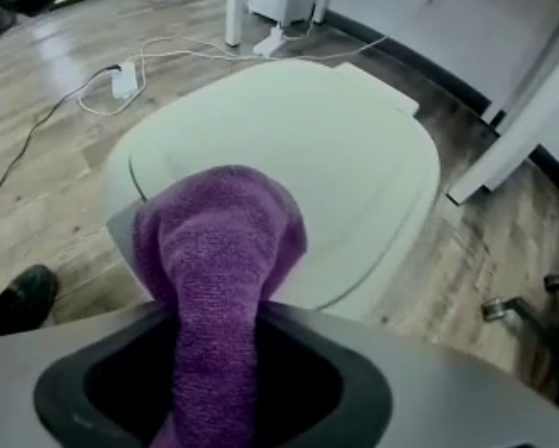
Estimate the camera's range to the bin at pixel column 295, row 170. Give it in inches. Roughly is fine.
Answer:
~7 inches
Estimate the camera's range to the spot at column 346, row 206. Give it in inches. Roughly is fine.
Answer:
~7 inches
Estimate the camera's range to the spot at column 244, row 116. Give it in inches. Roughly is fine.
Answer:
~7 inches
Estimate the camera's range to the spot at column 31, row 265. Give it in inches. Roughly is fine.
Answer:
~16 inches
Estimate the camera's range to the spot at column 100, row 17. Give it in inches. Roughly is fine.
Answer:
~40 inches
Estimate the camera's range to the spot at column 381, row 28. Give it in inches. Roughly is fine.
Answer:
~46 inches
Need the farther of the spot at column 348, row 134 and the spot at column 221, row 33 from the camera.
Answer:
the spot at column 221, row 33
